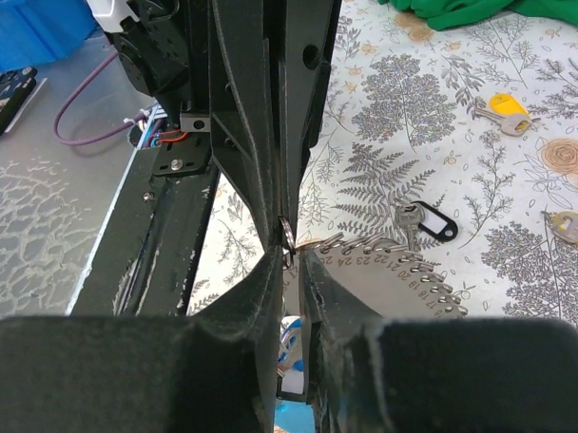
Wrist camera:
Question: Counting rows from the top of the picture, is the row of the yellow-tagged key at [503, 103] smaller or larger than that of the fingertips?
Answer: smaller

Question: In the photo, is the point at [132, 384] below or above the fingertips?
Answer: below

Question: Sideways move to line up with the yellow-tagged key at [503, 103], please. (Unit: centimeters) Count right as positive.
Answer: 21.0

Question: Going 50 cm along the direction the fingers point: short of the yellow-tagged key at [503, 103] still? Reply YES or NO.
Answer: NO

